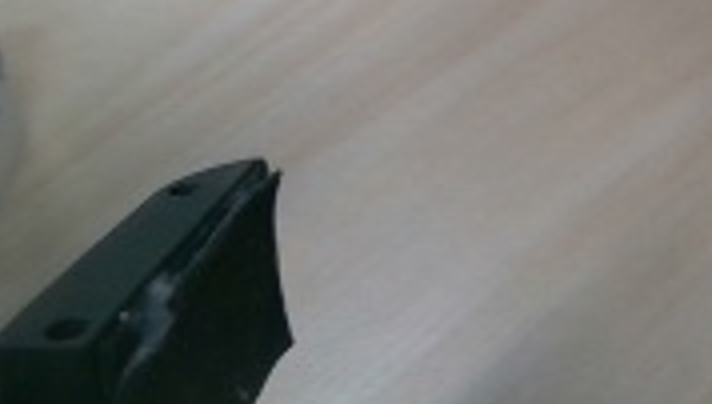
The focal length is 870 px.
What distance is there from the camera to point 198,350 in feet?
0.272

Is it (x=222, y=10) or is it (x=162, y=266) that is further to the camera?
(x=222, y=10)

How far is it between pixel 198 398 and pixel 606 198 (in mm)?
102

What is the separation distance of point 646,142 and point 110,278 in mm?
120

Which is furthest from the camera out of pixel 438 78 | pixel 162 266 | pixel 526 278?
pixel 438 78

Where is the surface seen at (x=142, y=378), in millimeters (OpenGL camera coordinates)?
(-16, -14, -74)

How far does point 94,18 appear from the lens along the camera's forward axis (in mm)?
196

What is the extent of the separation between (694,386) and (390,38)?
0.094 metres

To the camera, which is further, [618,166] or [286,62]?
[286,62]

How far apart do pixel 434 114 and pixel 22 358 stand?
11.7cm

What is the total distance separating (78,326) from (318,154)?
104mm

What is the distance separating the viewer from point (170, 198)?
3.64 inches

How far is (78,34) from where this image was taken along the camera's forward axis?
19.5 cm

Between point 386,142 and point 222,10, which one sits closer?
point 386,142

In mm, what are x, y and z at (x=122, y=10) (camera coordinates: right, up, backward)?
(-49, 42, -197)

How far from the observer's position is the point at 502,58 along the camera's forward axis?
7.14 inches

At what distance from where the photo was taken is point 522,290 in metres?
0.156

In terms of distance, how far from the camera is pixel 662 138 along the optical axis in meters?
0.168

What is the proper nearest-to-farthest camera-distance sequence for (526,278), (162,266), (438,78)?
(162,266) → (526,278) → (438,78)

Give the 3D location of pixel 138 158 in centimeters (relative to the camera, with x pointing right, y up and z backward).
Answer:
(-4.1, 0.9, -17.8)

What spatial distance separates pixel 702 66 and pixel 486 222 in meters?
0.060

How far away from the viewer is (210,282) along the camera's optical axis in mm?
85

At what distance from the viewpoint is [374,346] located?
15.4 centimetres
